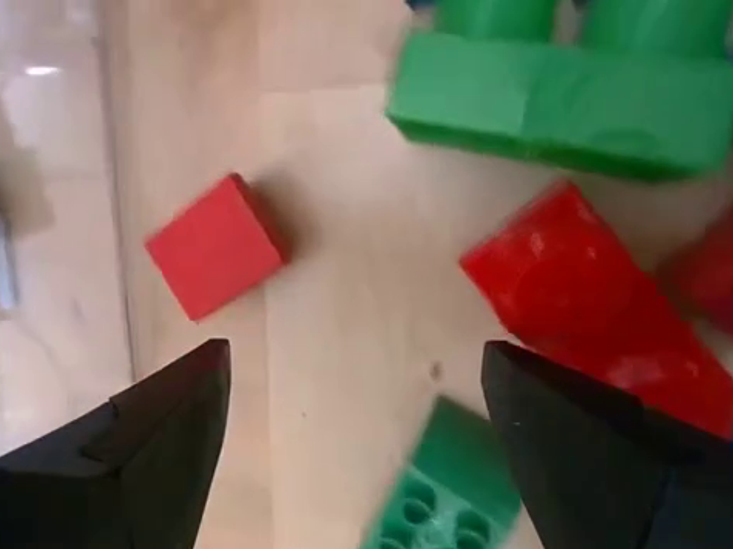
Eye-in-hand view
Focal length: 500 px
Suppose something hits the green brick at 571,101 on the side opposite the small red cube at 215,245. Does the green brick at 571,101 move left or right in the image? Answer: left
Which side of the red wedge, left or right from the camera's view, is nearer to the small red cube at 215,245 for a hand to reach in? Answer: left
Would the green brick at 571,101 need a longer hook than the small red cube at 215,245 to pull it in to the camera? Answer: no
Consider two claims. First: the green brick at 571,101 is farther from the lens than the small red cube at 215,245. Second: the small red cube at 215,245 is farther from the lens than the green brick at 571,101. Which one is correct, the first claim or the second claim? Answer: the second claim
